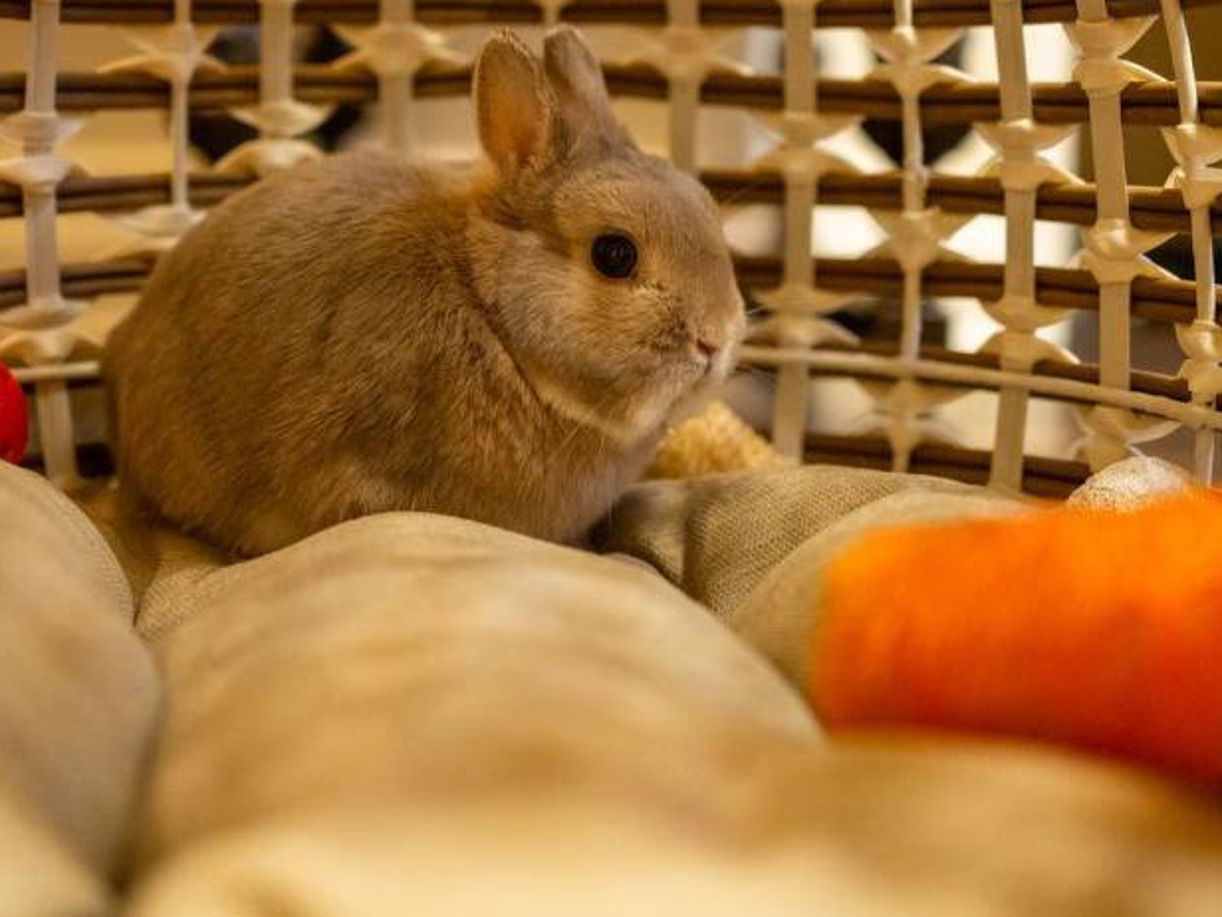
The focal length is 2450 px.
the carrot toy at 1131,630 observed depth (centimeters): 50.8
the brown rabbit at 431,326 breadth (centimeters): 12.4
